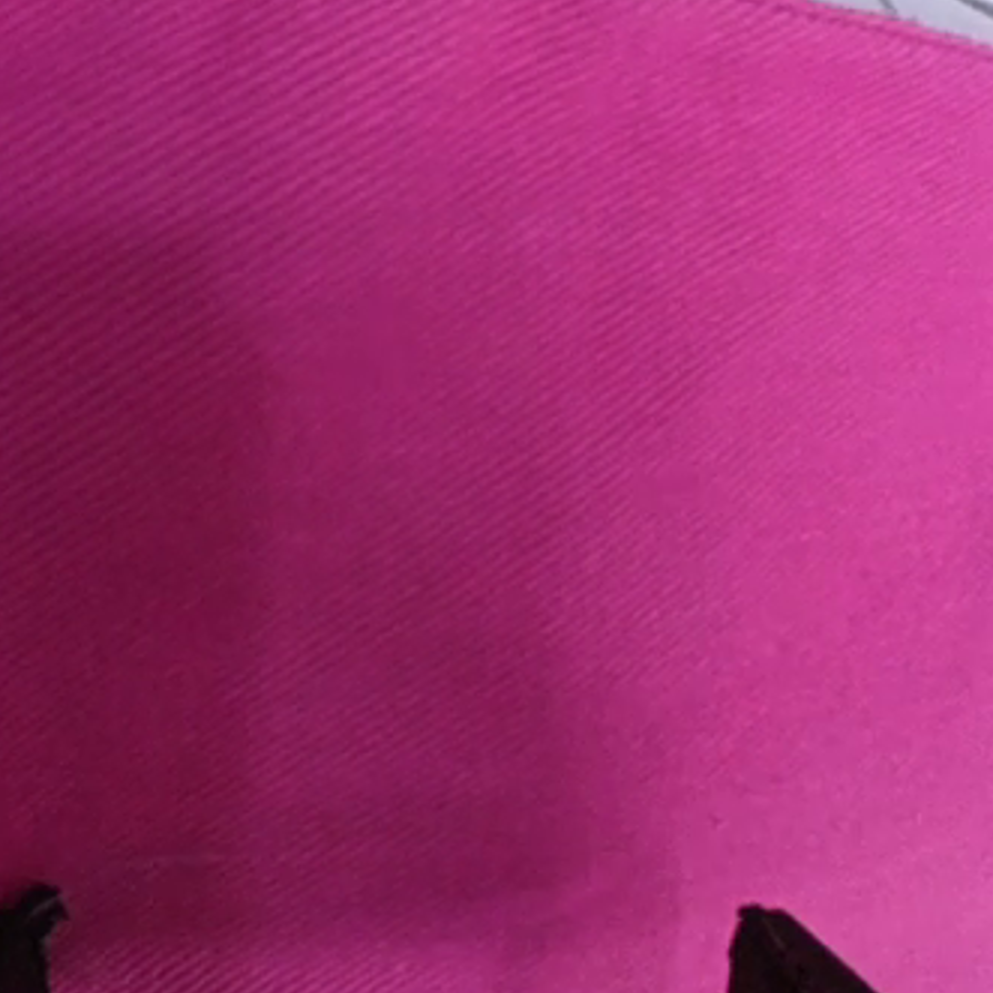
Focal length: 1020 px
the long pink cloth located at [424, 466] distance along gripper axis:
2.2 cm.
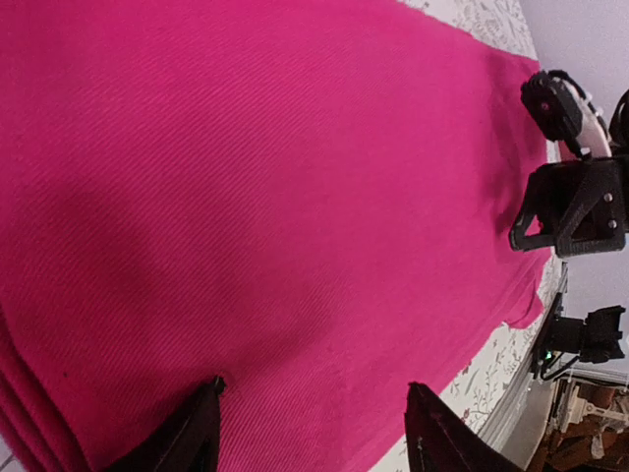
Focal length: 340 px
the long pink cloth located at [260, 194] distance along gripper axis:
3.7 cm.
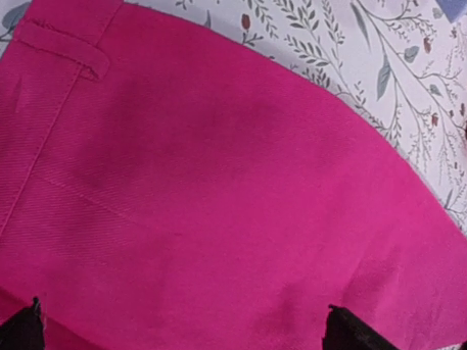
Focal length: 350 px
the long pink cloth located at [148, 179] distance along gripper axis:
9.0 cm.
